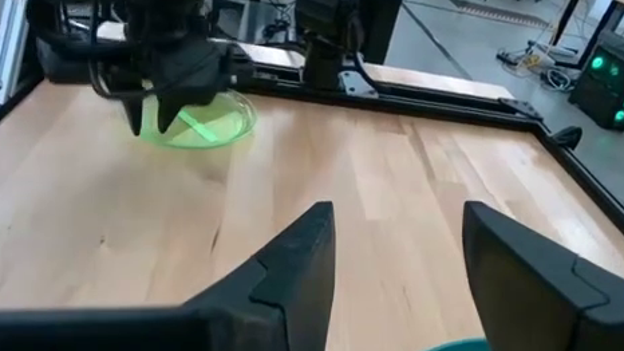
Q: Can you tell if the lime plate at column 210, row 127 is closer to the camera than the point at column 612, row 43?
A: Yes.
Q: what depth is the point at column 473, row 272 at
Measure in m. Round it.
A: It's roughly 0.09 m from the lens.
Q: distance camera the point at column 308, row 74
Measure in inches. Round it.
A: Its depth is about 25 in.
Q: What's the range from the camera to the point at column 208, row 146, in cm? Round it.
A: That's 50 cm.
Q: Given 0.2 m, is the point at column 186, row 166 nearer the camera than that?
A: No.
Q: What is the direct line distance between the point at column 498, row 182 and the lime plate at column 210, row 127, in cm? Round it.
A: Roughly 37 cm.
